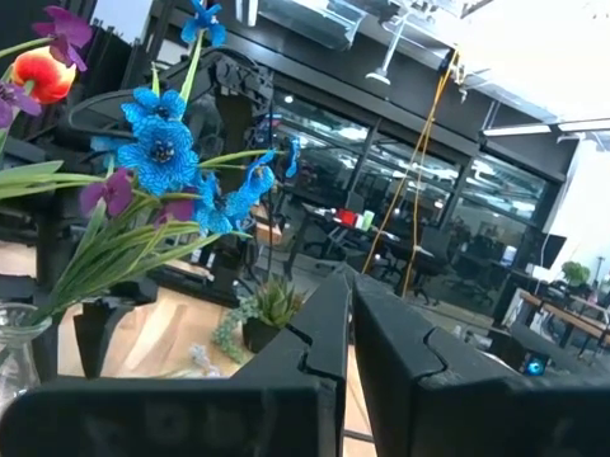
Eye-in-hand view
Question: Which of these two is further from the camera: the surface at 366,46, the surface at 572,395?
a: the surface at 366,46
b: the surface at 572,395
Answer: a

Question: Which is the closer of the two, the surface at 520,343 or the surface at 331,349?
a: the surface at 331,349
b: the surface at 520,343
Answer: a

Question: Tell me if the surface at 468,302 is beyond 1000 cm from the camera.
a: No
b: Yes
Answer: a

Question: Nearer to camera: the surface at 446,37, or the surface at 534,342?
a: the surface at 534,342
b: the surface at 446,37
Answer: a

